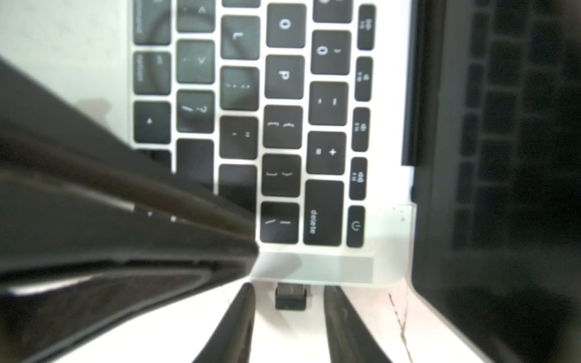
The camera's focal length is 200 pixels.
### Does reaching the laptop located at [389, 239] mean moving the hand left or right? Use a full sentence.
In this image, the laptop located at [389, 239] sits on the gripper's right.

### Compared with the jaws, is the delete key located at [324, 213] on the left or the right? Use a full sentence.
Relative to the end effector, the delete key located at [324, 213] falls on the right.

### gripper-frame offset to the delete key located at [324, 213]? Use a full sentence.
Using the gripper's own axes, the move from the fingertips to the delete key located at [324, 213] is 15 mm to the right, 36 mm up and 9 mm forward.

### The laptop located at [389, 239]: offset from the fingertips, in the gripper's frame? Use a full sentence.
The TCP reaches the laptop located at [389, 239] after a tool-frame translation of 44 mm to the right, 26 mm up and 6 mm forward.

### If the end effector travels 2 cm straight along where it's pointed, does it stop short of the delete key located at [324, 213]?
No

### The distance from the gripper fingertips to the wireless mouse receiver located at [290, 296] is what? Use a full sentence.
The distance from the fingertips to the wireless mouse receiver located at [290, 296] is 3 mm.

